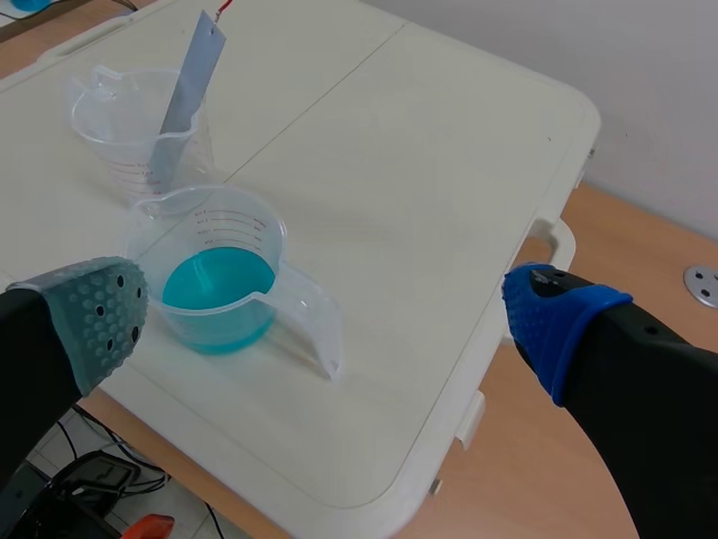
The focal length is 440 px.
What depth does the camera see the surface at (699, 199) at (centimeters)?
67 centimeters
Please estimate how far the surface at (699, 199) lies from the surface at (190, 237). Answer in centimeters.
75 centimeters
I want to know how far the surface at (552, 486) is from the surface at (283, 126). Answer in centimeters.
48 centimeters
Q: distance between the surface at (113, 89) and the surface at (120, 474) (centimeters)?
45 centimeters
